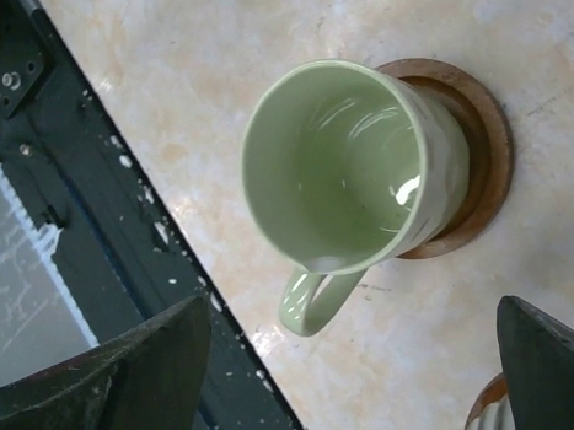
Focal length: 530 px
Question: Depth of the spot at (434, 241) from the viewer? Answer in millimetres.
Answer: Approximately 281 millimetres.

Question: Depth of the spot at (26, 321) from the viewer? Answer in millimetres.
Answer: Approximately 482 millimetres.

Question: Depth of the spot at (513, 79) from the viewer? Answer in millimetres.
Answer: Approximately 264 millimetres.

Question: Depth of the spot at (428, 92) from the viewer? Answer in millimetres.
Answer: Approximately 276 millimetres.

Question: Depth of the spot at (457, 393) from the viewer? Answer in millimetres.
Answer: Approximately 292 millimetres.

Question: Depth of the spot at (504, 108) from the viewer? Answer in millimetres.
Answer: Approximately 268 millimetres.

